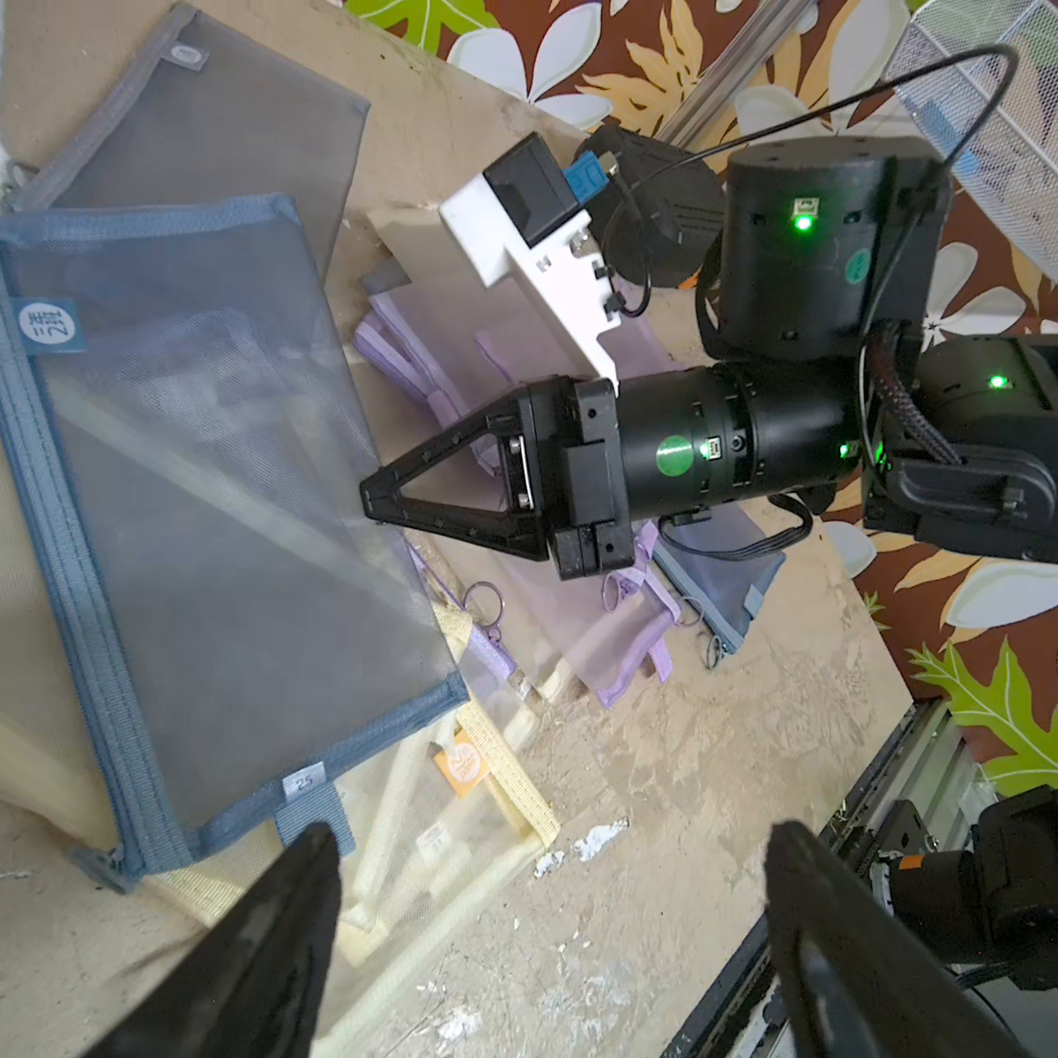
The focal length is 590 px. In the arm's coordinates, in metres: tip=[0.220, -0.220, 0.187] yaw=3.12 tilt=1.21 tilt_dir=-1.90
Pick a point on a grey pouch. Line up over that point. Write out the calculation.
Grey pouch: at (216, 122)
Spot straight below the gripper: (244, 928)
Offset right in the image: about -0.130 m
Offset up in the image: about 0.363 m
Image right, in the arm's axes = (cos(yaw), sin(yaw)) = (cos(3.12), sin(3.12)) = (-1.000, 0.022)
Image up, in the arm's axes = (-sin(yaw), cos(yaw)) = (-0.022, -1.000)
Move = offset right * image right + offset up * image up = -0.130 * (-1.000, 0.022) + 0.363 * (-0.022, -1.000) = (0.122, -0.366) m
New position = tip + move = (0.220, -0.220) + (0.122, -0.366) = (0.342, -0.586) m
Distance to move = sqrt(0.122^2 + (-0.366)^2) = 0.386 m
Already lined up (within 0.02 m)? 0.386 >= 0.02, so no
